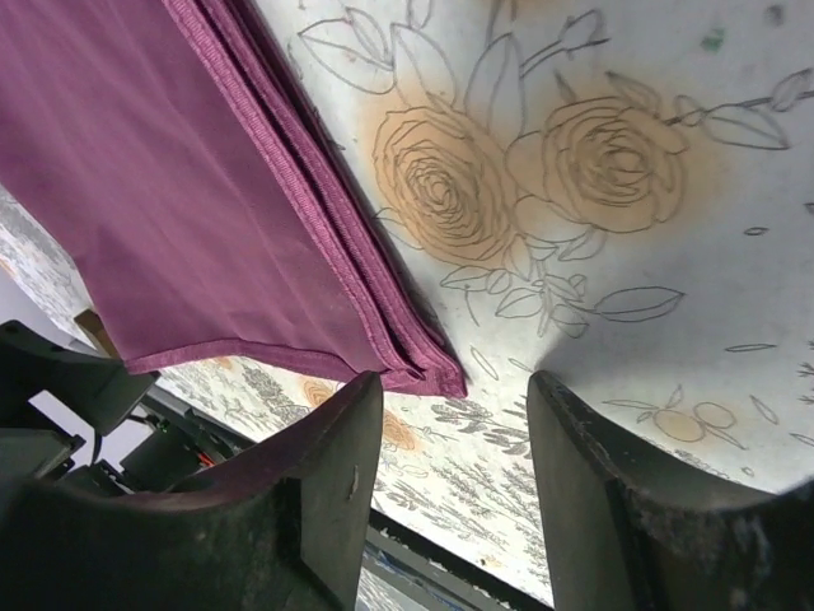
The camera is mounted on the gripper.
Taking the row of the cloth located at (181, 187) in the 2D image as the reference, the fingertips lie below it.
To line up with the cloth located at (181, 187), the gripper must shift left.
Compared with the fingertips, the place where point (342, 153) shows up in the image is higher.
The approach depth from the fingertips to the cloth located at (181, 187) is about 3.1 inches.
